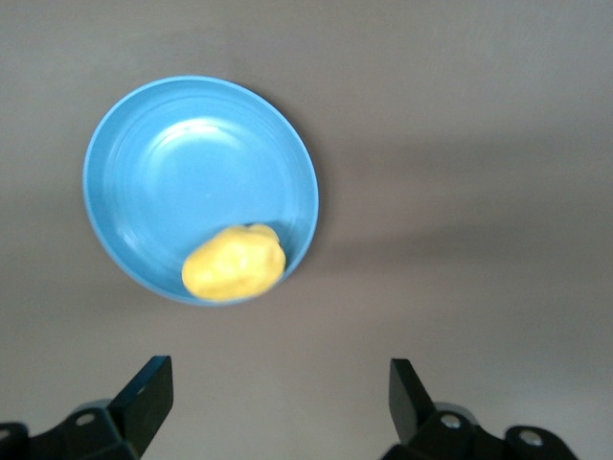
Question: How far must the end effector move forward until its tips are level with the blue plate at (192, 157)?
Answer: 0.174 m.

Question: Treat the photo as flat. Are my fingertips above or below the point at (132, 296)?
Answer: Below.

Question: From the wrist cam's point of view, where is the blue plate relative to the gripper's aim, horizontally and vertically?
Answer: Left: 0.089 m, up: 0.105 m.

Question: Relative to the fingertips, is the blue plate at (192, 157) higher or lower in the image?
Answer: Higher.

